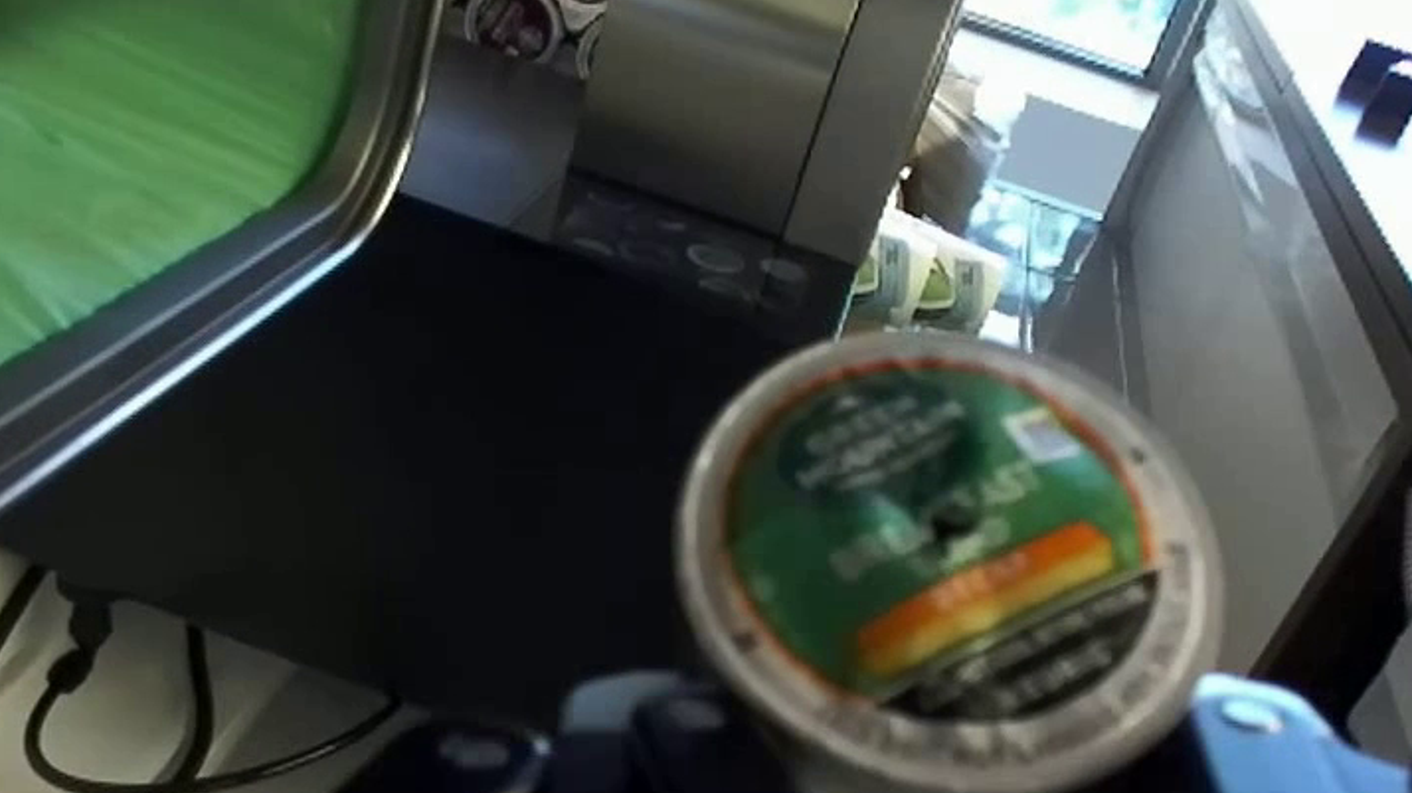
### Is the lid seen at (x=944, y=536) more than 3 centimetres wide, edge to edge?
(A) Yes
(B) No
A

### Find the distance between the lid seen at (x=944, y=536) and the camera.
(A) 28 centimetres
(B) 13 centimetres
B

